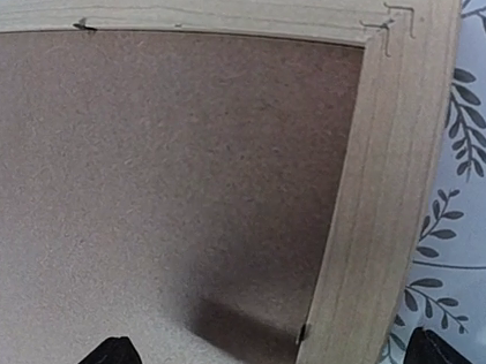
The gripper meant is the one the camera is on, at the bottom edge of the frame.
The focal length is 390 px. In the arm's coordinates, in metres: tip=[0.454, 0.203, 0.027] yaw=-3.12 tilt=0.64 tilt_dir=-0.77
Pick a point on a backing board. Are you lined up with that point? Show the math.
Backing board: pixel (125, 196)
Spot straight below the gripper: (280, 348)
Error right in the picture ≈ -0.055 m
Error up in the picture ≈ 0.041 m
Picture right, in the arm's axes = (cos(yaw), sin(yaw)) = (cos(-3.12), sin(-3.12)) = (-1.000, -0.022)
Picture up, in the arm's axes = (-sin(yaw), cos(yaw)) = (0.022, -1.000)
Move = error right · picture right + error up · picture up = -0.055 · (-1.000, -0.022) + 0.041 · (0.022, -1.000) = (0.056, -0.040) m
Target = tip + move = (0.454, 0.203) + (0.056, -0.040) = (0.510, 0.163) m
Distance to move = √(0.056² + (-0.040)²) = 0.069 m
Lined up (within 0.02 m)? 0.069 ≥ 0.02, so no
